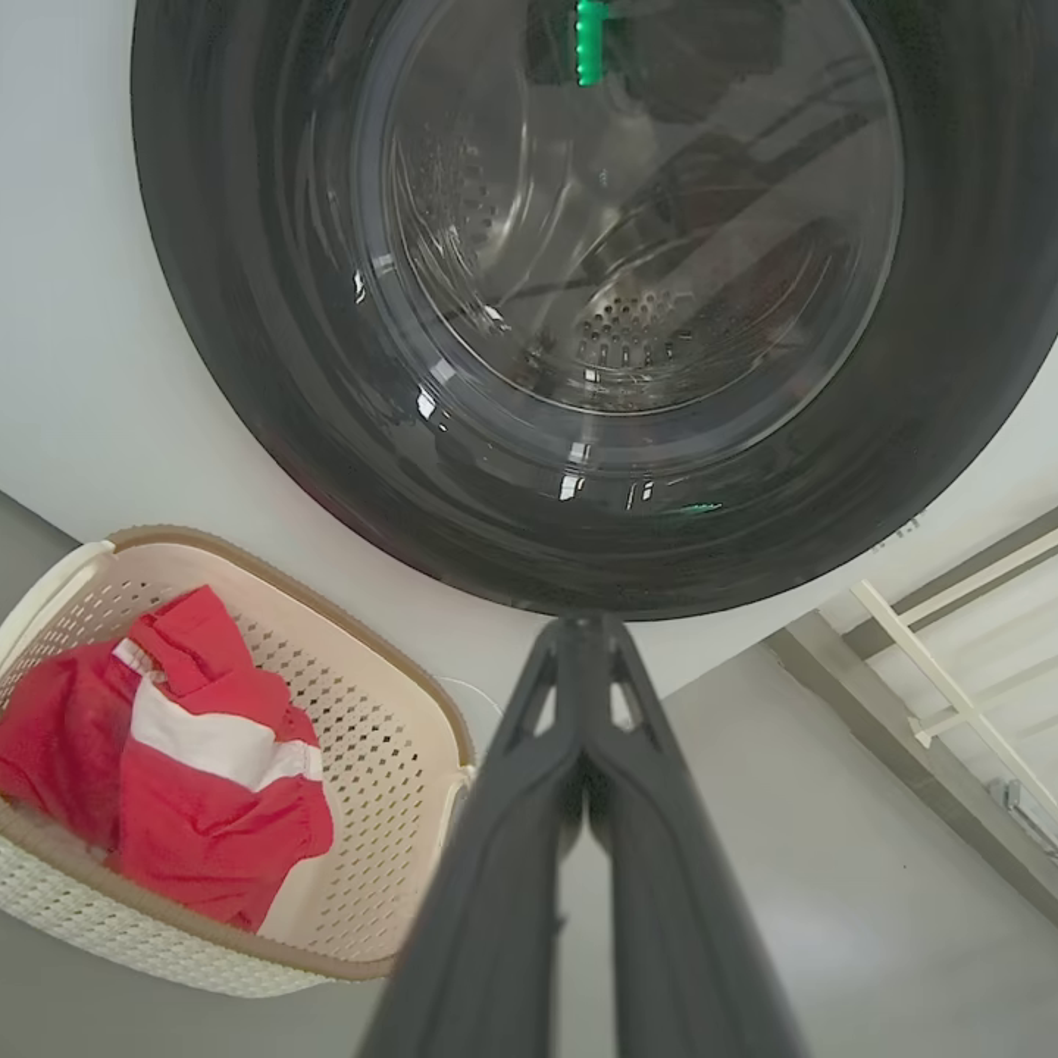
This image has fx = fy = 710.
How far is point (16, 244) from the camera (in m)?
0.388
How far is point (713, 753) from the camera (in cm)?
107.2
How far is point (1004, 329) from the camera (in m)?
0.360
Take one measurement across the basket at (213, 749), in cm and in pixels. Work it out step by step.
Real span ~ 23.0 cm
Endpoints: (117, 961), (290, 580)
Apparent span = sqrt((290 - 117)**2 + (961 - 580)**2) = 418 px
